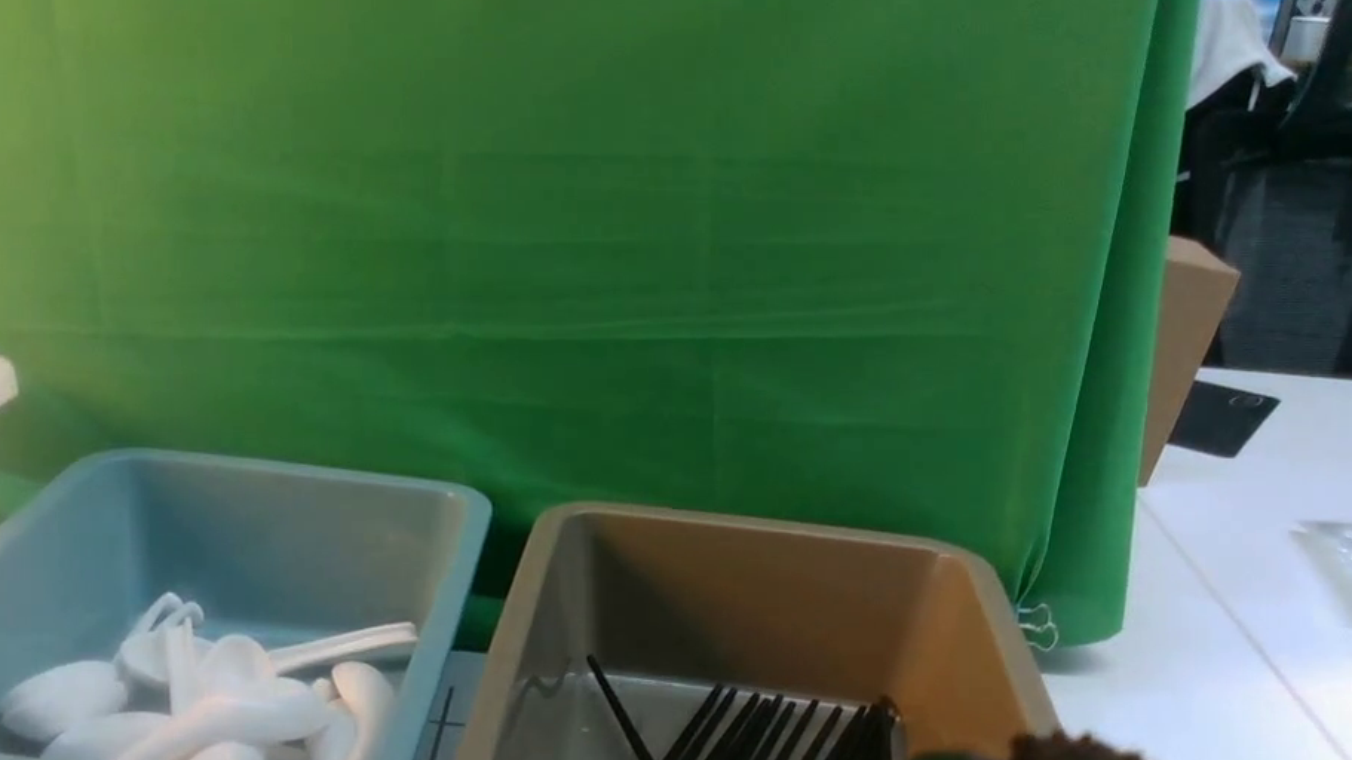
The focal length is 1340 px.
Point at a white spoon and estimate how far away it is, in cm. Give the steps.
Position in the image: (267, 713)
Opposite edges: (130, 748), (320, 699)
Span in the image = √((320 − 130)² + (748 − 699)²) = 196 px
Physical span ≈ 8.7 cm
Depth = focal length × physical span / span in the image = 1340 × 8.7 / 196 = 59.5 cm
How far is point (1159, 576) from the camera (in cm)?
93.0
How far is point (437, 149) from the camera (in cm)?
65.6
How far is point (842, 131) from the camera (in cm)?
62.1
